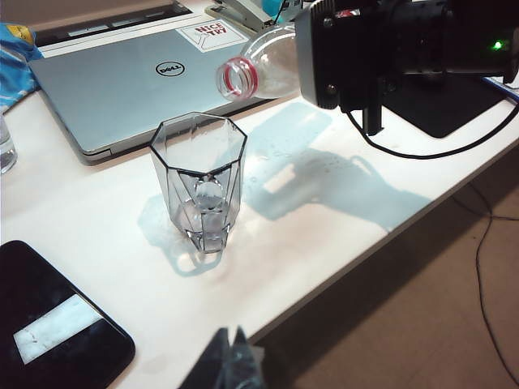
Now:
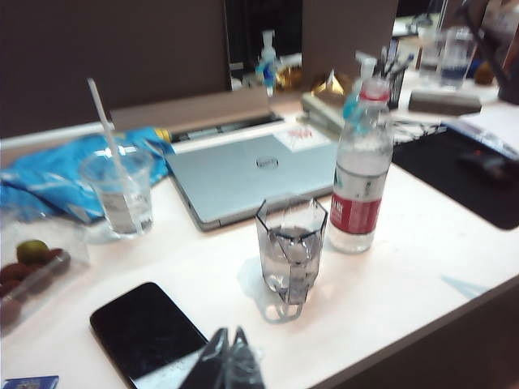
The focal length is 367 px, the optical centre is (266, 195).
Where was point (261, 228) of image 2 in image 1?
[159, 164]
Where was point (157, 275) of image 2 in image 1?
[26, 230]
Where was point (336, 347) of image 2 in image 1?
[264, 294]
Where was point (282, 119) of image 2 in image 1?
[189, 12]
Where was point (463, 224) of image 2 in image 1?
[396, 136]
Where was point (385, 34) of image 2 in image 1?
out of view
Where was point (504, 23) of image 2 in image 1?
out of view
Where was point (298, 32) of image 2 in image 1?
out of view
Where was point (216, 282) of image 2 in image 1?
[110, 231]
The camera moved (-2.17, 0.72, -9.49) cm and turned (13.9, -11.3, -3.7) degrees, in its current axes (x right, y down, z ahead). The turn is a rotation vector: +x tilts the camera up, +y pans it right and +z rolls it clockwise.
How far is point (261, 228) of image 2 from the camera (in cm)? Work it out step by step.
Match in image 1: (159, 164)
Lens distortion: small
With the camera's turn undone = (159, 164) rotated by (-13.9, 11.3, 3.7) degrees = (233, 249)
Disparity in x = 233 - 261 = -28 px
Pixels from centre = 233 - 266 = -33 px
Depth = (focal length * move right - pixels from centre * move ahead) / disparity = (367 * (-2.17) - (-33) * (-9.49)) / (-28) = (-796.39 - 313.17) / (-28) = -1109.56 / (-28) = 39.6 cm
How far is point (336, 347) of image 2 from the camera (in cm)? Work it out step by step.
Match in image 1: (264, 294)
Lens distortion: small
With the camera's turn undone = (264, 294) rotated by (-13.9, 11.3, 3.7) degrees = (331, 404)
Disparity in y = 404 - 347 = 57 px
Pixels from centre = 404 - 195 = 209 px
Depth = (focal length * move down - pixels from centre * move ahead) / disparity = (367 * 0.72 - 209 * (-9.49)) / 57 = (264.24 - (-1983.41)) / 57 = 2247.65 / 57 = 39.4 cm
